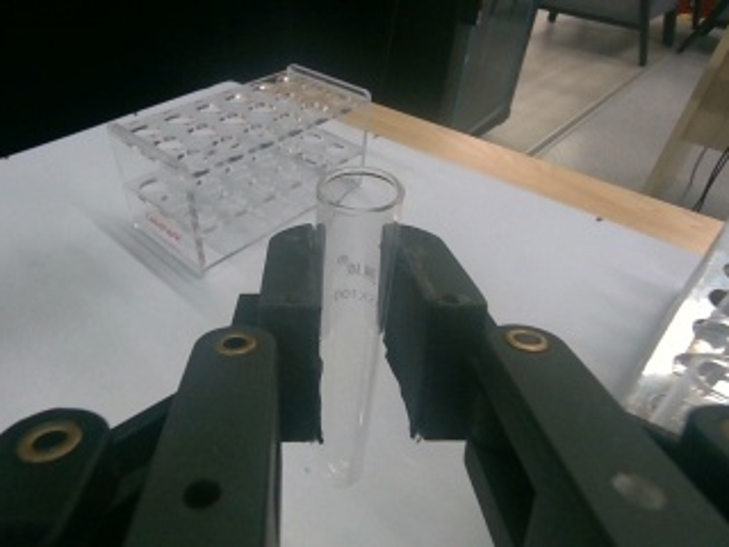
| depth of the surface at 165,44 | 102.8 centimeters |
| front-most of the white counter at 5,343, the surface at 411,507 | the surface at 411,507 |
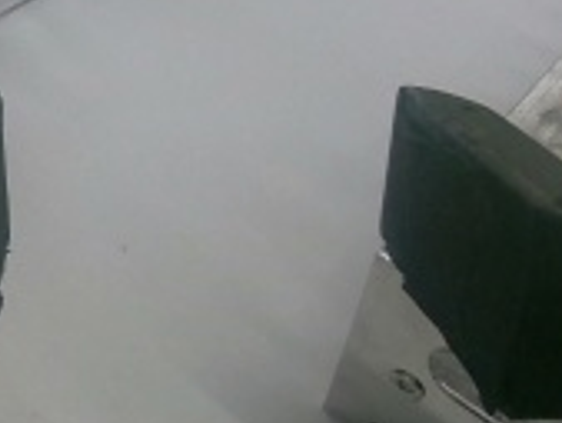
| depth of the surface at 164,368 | 21.6 centimeters |
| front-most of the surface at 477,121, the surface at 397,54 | the surface at 477,121 |
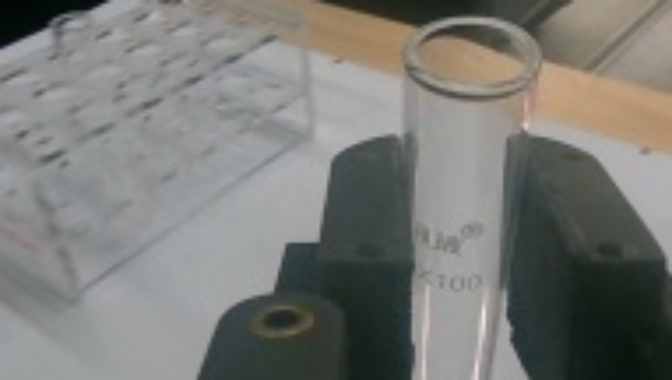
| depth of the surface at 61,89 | 33.5 centimeters |
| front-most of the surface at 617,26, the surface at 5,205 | the surface at 5,205 |
